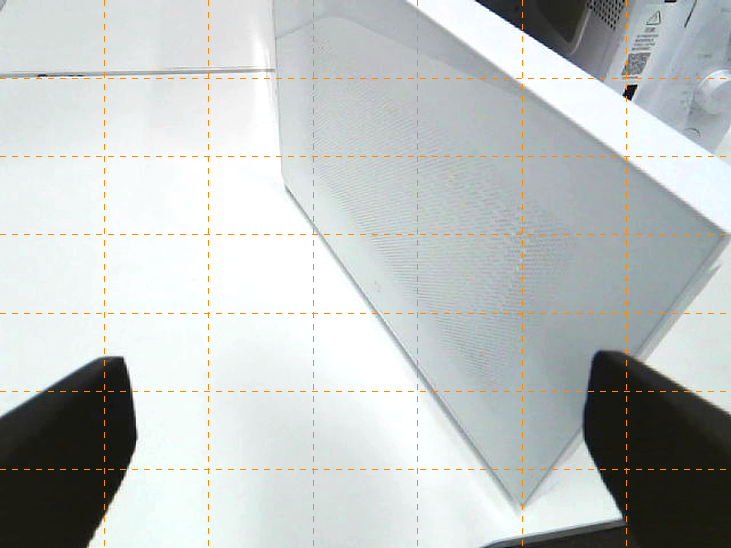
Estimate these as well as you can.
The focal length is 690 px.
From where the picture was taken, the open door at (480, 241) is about 25 centimetres away.
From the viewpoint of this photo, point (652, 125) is 18 centimetres away.
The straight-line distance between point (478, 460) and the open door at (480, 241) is 12 centimetres.
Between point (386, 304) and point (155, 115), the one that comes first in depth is point (386, 304).
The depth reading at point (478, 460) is 31 centimetres.
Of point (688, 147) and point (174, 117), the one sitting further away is point (174, 117).
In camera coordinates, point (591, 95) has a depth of 19 centimetres.
